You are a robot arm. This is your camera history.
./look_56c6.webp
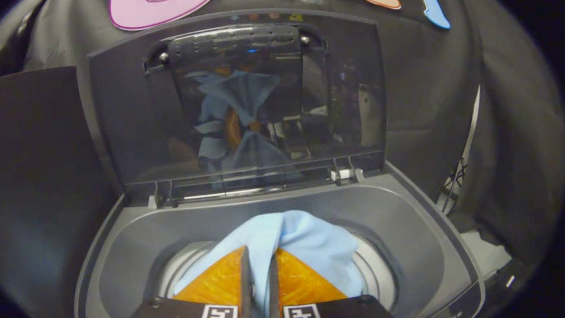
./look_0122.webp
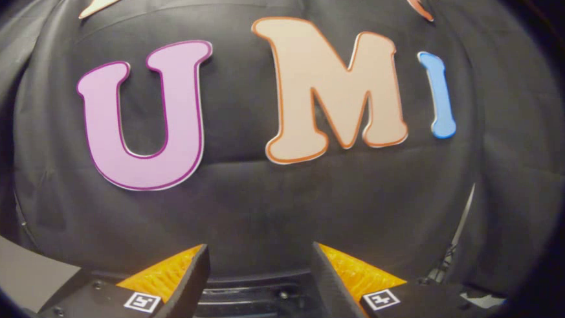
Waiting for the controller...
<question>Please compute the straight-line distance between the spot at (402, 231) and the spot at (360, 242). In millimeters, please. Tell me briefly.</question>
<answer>Roughly 133 mm.</answer>
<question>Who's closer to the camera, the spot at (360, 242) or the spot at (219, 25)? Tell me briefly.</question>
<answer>The closer one is the spot at (219, 25).</answer>
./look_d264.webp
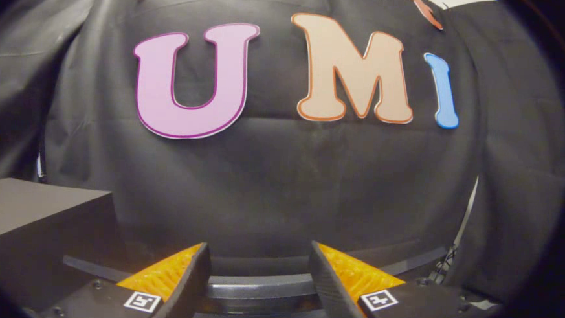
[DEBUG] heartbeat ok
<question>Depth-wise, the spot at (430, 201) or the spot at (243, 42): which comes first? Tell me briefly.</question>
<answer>The spot at (243, 42) is closer to the camera.</answer>
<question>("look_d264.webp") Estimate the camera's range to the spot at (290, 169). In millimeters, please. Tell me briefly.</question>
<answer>Looks like 409 mm.</answer>
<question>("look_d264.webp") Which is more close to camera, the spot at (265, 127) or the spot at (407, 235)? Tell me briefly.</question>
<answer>I'd say the spot at (265, 127).</answer>
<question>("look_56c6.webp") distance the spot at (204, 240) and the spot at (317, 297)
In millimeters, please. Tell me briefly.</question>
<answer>Best guess: 224 mm.</answer>
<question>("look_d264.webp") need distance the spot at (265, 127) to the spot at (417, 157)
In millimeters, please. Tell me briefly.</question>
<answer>It comes to 387 mm.</answer>
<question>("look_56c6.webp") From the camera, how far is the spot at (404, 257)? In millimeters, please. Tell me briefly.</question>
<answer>The camera is 184 mm from the spot at (404, 257).</answer>
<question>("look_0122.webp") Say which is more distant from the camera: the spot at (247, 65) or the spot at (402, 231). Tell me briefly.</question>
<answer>That would be the spot at (402, 231).</answer>
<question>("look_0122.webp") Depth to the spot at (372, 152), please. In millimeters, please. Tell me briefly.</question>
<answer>About 397 mm from the camera.</answer>
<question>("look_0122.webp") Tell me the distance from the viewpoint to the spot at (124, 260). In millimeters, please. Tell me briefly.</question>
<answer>Looks like 324 mm.</answer>
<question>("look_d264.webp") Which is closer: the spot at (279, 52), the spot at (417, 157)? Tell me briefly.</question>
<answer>The spot at (279, 52) is closer to the camera.</answer>
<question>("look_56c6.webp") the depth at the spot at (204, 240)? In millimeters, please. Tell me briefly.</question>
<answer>Looks like 252 mm.</answer>
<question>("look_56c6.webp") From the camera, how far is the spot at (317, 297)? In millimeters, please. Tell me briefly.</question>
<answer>Around 73 mm.</answer>
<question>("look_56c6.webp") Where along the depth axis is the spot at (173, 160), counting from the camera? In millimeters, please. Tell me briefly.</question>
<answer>229 mm from the camera.</answer>
